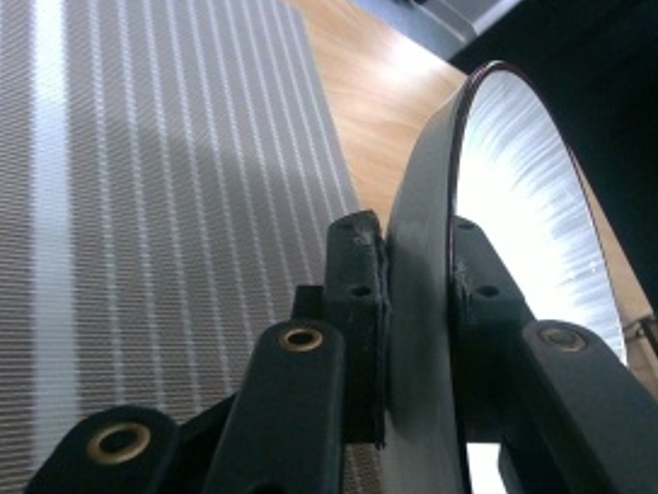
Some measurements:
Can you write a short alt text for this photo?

Close-up of a black gripper holding a shiny, round-edged object above a table.

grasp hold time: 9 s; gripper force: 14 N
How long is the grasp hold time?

9 s

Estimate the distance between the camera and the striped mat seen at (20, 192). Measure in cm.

17.0 centimeters

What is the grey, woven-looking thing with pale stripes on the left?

It looks like a striped woven placemat.

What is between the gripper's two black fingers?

A rounded object with a shiny silvery face and a dark rim is between them.

